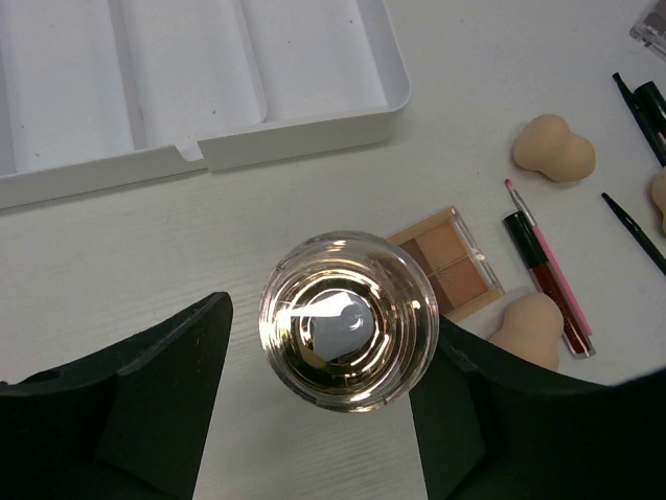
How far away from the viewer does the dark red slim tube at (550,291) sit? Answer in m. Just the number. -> 0.266
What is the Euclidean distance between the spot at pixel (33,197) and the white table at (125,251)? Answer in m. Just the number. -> 0.061
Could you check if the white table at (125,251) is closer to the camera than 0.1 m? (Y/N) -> N
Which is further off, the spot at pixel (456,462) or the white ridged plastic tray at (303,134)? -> white ridged plastic tray at (303,134)
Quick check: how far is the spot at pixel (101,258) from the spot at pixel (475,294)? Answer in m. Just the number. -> 0.233
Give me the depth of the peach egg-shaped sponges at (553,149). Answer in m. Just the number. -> 0.267
